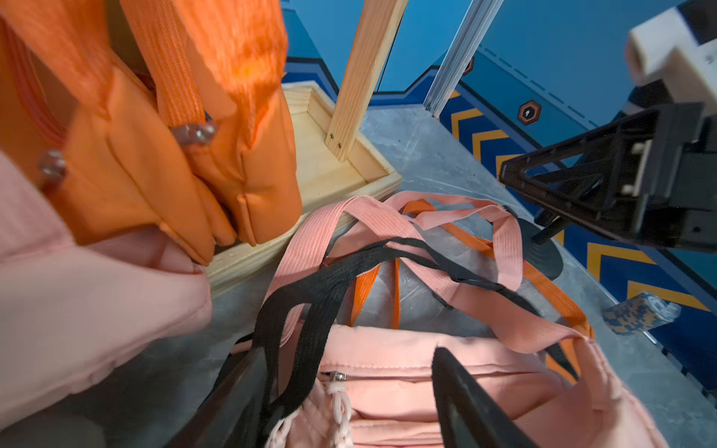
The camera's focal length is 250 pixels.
### I'd like to know the vertical offset, gripper frame, from my fingers' line to the orange bag at column 213, row 45.
Looks like 0.096 m up.

### By how much should the gripper move forward to bring its tips level with the orange bag at column 213, row 45?
About 0.014 m, forward only.

### left or right for the orange bag at column 213, row 45
The answer is left.

